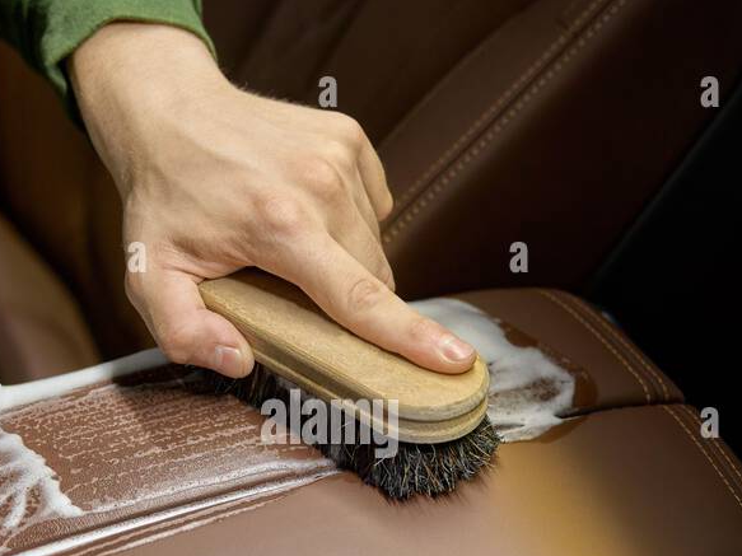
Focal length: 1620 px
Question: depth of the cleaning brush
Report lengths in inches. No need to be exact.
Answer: 23

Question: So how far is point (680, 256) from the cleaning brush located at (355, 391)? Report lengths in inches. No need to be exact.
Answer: 11

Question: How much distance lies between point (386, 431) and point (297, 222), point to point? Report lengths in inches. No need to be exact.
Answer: 4

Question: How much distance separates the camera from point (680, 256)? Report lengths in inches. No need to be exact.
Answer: 31

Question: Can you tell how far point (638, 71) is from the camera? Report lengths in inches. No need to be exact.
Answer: 27

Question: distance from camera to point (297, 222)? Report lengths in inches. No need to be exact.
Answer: 24

